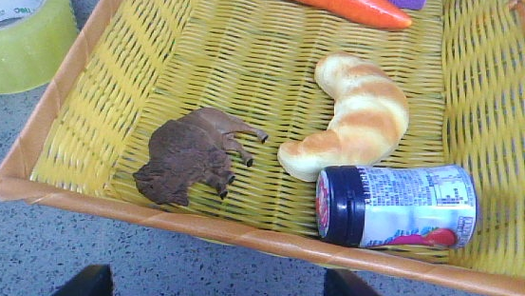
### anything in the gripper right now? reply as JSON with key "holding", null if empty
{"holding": null}

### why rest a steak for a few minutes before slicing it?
Resting helps it keep more of its juices when you cut it.

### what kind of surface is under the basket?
grey speckled surface

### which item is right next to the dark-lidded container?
the croissant

### Grasp planning: width of the small can @ x=398, y=206?
~4.3 cm

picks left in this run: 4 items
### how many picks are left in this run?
There are 4 items left to pick.

### Along the viewing direction, how far away is the croissant @ x=349, y=117?
~30.2 cm

